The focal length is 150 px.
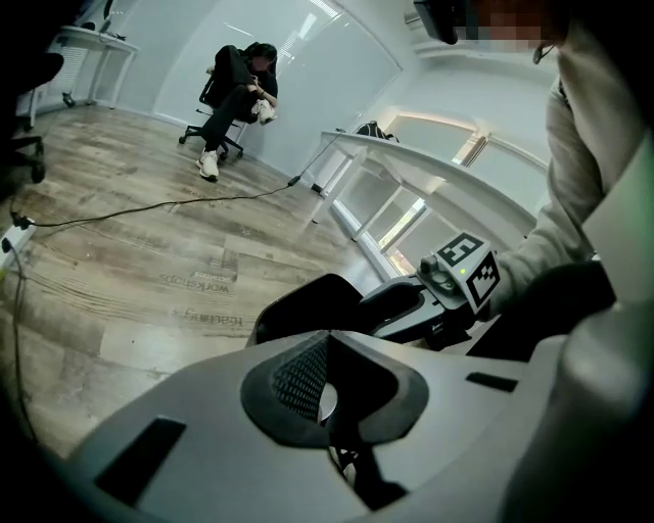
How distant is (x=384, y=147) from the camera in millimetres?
763

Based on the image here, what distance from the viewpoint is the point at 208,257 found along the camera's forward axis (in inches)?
16.67

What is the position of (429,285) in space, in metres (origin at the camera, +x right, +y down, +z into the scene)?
(0.141, 0.035, 0.192)

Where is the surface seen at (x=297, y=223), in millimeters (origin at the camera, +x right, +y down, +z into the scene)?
(-212, -260, 1048)

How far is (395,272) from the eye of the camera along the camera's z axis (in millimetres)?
1442

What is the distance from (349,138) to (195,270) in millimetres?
1379

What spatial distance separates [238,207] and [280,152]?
1.594 m

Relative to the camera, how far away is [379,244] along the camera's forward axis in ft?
5.421

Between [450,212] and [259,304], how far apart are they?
1282mm

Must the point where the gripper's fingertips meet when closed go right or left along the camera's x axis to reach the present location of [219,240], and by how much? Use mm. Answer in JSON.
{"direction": "left", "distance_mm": 410}

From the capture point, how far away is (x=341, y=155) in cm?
208.8

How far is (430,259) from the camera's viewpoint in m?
0.199

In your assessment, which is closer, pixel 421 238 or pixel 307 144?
pixel 421 238

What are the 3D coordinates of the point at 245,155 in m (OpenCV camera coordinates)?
(-1.017, -1.293, 1.558)

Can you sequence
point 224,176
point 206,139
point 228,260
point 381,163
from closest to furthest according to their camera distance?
1. point 228,260
2. point 206,139
3. point 224,176
4. point 381,163

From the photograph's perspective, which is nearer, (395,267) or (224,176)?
(224,176)

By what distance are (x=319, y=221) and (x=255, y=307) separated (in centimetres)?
99.0

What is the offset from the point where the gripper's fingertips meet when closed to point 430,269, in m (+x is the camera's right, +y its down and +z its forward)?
(0.137, -0.041, 0.086)

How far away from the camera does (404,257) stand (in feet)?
4.735

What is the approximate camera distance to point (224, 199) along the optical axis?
2.262ft

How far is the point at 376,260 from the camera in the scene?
1.391 metres

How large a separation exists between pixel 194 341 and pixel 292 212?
1.025 meters

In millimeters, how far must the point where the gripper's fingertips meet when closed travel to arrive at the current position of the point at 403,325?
99

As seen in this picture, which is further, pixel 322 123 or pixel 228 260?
pixel 322 123

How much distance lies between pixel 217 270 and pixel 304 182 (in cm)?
216.8

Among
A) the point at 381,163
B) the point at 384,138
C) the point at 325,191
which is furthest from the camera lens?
the point at 325,191

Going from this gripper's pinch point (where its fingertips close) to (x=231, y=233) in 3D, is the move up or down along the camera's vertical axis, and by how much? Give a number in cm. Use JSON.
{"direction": "up", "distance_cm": 16.3}
